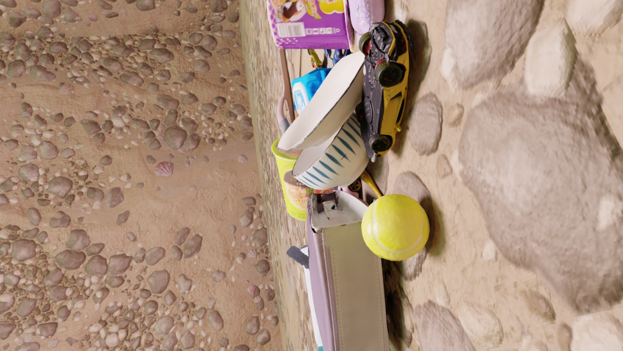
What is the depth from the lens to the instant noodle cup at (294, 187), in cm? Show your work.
Edge pixels: (279, 138), (300, 220)
Actual size parallel to the image plane ≈ 13.8 cm
Apparent size = √((300 − 279)² + (220 − 138)²) = 85 px
Focal length ≈ 450 px
Depth = focal length × actual size / apparent size = 450 × 13.8 / 85 = 73.1 cm
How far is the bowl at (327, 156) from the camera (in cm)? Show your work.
Edge pixels: (292, 175), (360, 126)
Actual size parallel to the image plane ≈ 11.1 cm
Apparent size = √((360 − 292)² + (175 − 126)²) = 84 px
Depth = focal length × actual size / apparent size = 450 × 11.1 / 84 = 59.5 cm
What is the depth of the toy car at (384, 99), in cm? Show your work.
Edge pixels: (379, 21), (375, 159)
Actual size parallel to the image plane ≈ 14.5 cm
Apparent size = √((379 − 375)² + (159 − 21)²) = 138 px
Depth = focal length × actual size / apparent size = 450 × 14.5 / 138 = 47.3 cm
